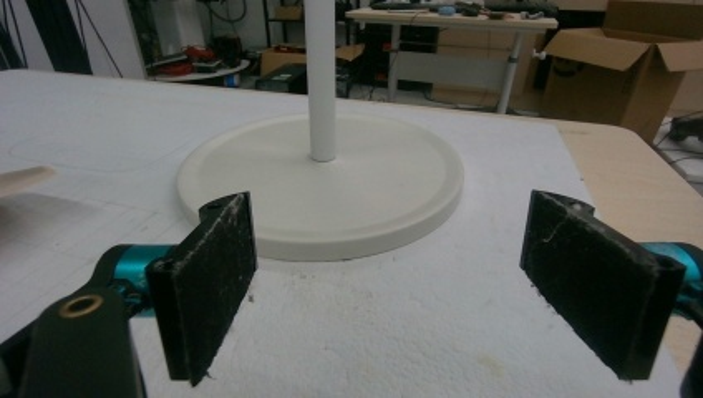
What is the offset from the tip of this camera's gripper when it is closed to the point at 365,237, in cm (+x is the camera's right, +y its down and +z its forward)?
(-0.1, 1.1, 7.5)

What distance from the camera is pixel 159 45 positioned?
2906mm

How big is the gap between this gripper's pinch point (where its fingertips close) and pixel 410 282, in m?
0.073

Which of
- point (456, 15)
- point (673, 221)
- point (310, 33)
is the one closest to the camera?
point (310, 33)

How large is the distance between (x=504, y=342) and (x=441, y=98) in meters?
2.510

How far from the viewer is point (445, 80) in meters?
1.837

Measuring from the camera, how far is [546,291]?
0.090 m

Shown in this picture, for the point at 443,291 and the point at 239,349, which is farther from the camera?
the point at 443,291

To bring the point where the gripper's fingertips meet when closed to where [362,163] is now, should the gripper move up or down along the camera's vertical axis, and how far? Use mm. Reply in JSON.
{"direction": "up", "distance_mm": 35}

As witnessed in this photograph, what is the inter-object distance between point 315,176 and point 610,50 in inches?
74.45

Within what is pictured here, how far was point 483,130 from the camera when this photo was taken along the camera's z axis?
34.4 centimetres

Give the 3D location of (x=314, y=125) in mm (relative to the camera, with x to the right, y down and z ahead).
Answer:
(-26, -53, 254)

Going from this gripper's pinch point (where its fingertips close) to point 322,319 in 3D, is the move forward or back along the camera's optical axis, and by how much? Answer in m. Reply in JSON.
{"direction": "forward", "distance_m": 0.044}

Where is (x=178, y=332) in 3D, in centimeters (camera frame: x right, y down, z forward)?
(-3.0, 2.3, 6.3)

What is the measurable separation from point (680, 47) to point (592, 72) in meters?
0.328

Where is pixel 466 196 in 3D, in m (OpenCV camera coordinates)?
(0.078, -0.002, 0.242)

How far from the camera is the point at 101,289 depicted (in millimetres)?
60

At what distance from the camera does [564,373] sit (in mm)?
134

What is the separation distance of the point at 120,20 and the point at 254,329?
288.4 centimetres

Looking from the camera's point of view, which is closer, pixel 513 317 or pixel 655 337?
pixel 655 337

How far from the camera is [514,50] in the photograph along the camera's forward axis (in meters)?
1.603

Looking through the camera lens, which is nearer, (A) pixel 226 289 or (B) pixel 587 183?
(A) pixel 226 289

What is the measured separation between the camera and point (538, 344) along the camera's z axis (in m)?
0.145

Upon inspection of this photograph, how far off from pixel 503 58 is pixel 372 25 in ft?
4.322

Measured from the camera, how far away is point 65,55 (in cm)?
118.5

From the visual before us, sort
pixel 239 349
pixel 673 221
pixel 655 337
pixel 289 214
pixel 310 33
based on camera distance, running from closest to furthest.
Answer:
pixel 655 337 < pixel 239 349 < pixel 289 214 < pixel 310 33 < pixel 673 221

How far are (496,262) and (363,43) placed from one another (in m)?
2.930
